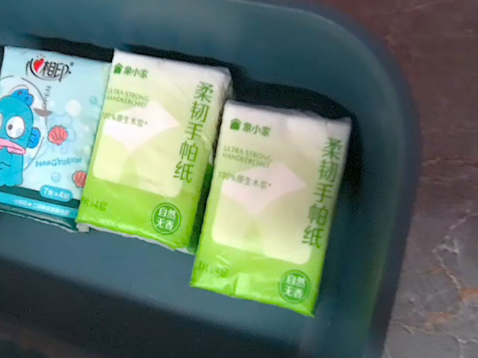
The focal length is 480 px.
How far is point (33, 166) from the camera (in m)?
0.21
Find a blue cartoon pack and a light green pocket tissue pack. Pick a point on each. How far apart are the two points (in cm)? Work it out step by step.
Blue cartoon pack: pixel (51, 90), depth ≈ 21.5 cm
Light green pocket tissue pack: pixel (279, 155), depth ≈ 19.3 cm
Difference across the image ≈ 10.2 cm
Depth difference = 21.5 − 19.3 = 2.2 cm
Straight-line distance = √(difference across the image² + depth difference²) = √(10.2² + 2.2²) = 10.4 cm
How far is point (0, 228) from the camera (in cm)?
24.7
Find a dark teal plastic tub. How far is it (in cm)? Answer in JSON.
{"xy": [51, 339], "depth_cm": 23.7}
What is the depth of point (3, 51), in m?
0.25
